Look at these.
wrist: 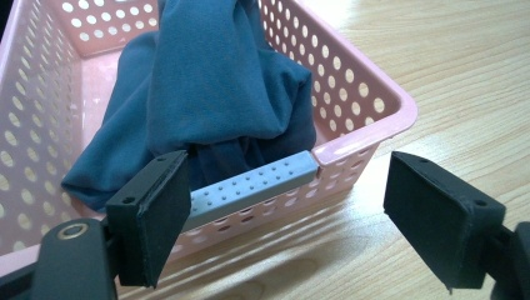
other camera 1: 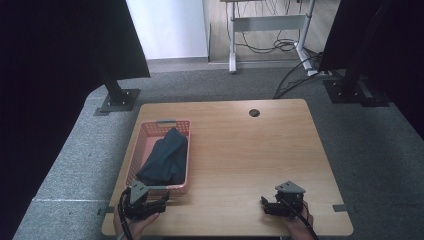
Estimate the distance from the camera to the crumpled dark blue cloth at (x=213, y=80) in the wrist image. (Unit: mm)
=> 127
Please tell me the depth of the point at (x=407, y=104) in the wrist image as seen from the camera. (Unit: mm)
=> 142
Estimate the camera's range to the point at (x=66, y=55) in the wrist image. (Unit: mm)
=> 269
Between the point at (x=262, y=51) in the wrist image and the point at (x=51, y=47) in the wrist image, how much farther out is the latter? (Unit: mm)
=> 66
